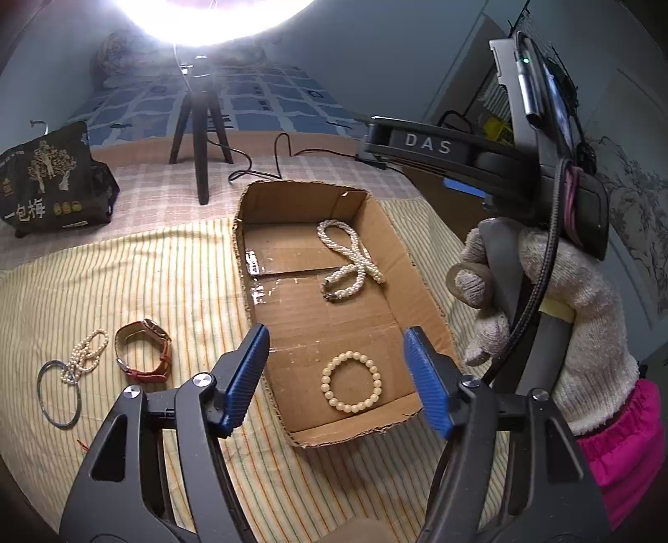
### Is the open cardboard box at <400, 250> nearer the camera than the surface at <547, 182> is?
nope

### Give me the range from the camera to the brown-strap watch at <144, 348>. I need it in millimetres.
184 mm

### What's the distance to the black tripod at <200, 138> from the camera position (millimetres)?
276 mm

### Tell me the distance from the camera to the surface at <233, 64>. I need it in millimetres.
738 mm

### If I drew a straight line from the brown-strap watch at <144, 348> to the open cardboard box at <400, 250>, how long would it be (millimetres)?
292 mm

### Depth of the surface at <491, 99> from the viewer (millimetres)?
1337 mm

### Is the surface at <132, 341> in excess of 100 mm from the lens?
yep

